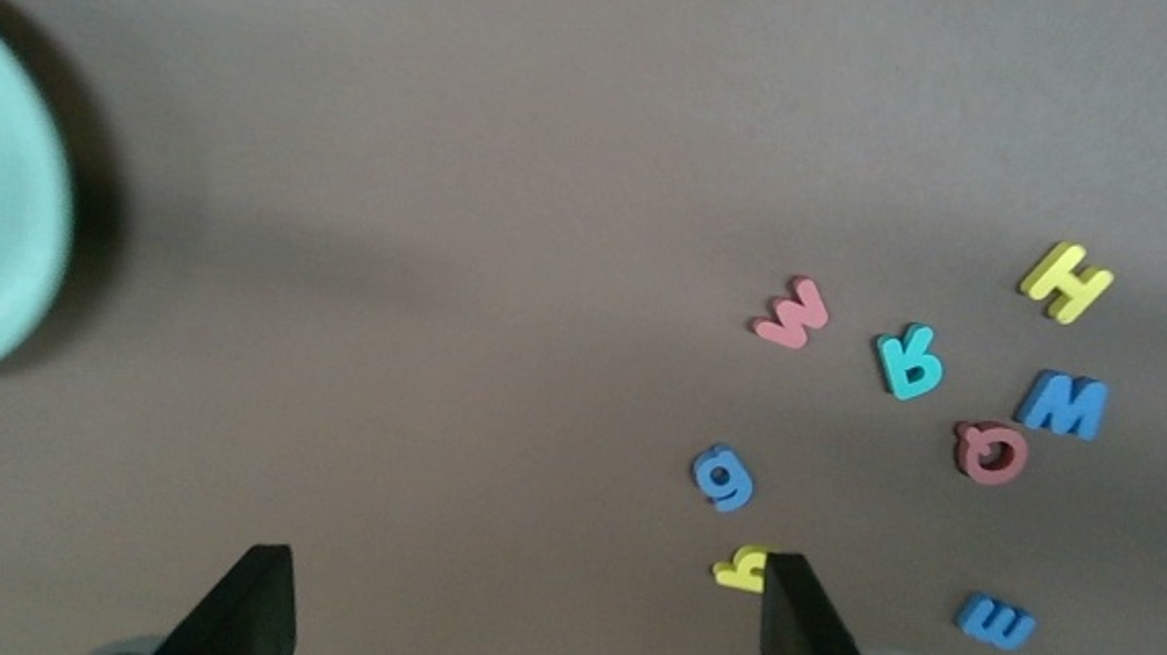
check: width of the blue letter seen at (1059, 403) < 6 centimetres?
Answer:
yes
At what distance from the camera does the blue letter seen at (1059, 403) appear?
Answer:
40 centimetres
